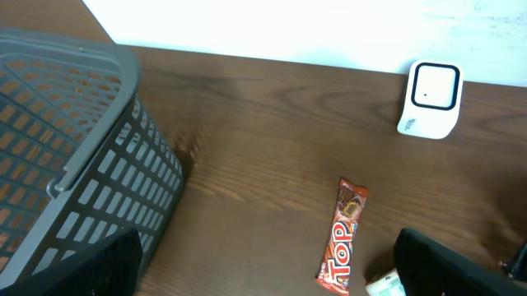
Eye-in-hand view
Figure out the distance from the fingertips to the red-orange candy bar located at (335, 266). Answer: approx. 14.5 in
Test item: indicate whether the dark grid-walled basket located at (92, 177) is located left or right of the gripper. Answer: left
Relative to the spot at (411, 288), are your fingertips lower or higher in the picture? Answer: higher
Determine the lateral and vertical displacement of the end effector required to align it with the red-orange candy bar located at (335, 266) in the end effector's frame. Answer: 4.3 in to the right; 10.8 in down
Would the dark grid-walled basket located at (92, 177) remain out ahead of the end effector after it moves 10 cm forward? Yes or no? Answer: yes
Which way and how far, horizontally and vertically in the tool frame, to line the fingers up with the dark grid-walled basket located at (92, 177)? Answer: 7.1 in to the left; 3.0 in down
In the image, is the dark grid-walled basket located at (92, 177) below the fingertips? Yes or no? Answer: no
